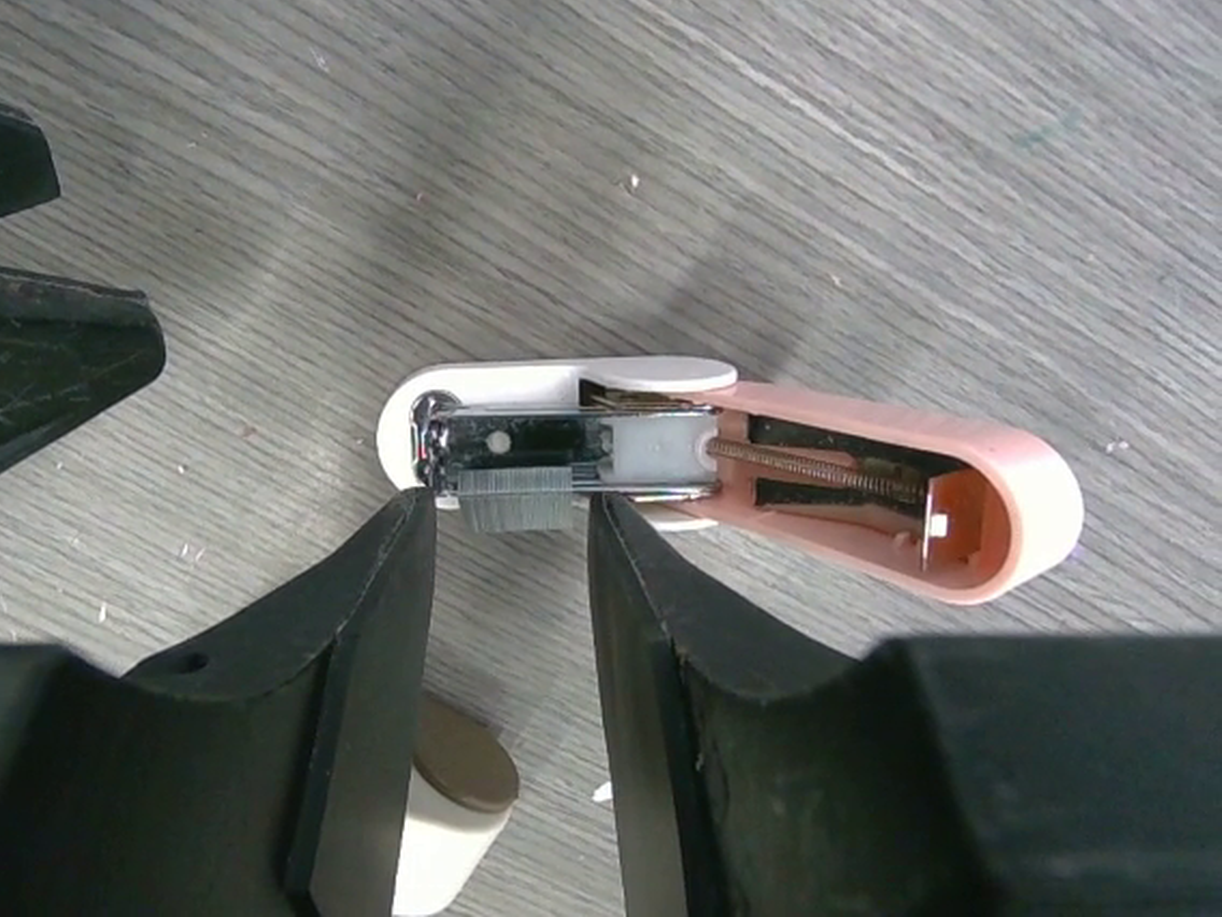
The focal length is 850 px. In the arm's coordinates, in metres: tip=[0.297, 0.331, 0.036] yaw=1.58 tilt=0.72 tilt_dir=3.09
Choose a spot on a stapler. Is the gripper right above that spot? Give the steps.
Stapler: at (947, 506)
Going straight down, the gripper lands at: (508, 503)
Error right in the picture ~ 0.055 m
Error up in the picture ~ 0.011 m
Picture right, in the arm's axes = (cos(yaw), sin(yaw)) = (cos(1.58), sin(1.58)) = (-0.009, 1.000)
Picture up, in the arm's axes = (-sin(yaw), cos(yaw)) = (-1.000, -0.009)
Move = error right * picture right + error up * picture up = 0.055 * (-0.009, 1.000) + 0.011 * (-1.000, -0.009) = (-0.011, 0.055) m
Target = tip + move = (0.297, 0.331) + (-0.011, 0.055) = (0.286, 0.386) m
Length of the move = sqrt((-0.011)**2 + 0.055**2) = 0.056 m
Lined up (within 0.02 m)? 0.056 >= 0.02, so no
